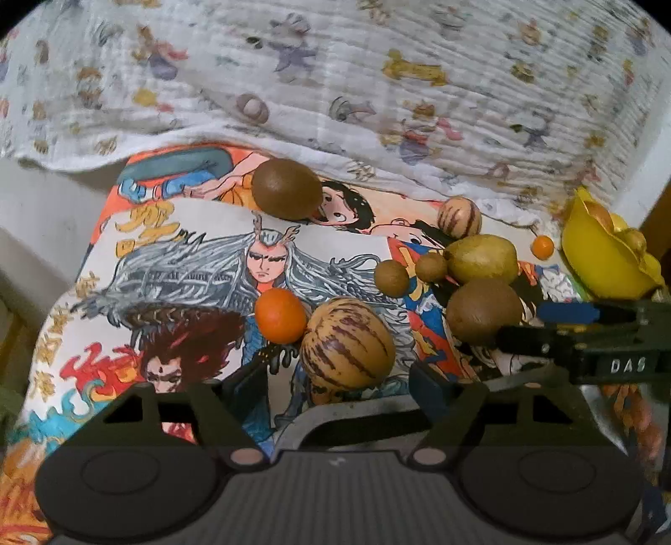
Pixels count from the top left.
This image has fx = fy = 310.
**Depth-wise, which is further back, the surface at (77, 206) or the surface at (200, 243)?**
The surface at (77, 206)

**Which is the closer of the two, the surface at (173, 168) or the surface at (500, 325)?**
The surface at (500, 325)

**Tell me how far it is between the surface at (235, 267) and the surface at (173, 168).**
143 mm

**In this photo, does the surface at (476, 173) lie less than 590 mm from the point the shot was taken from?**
Yes

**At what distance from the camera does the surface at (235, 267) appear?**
216 mm

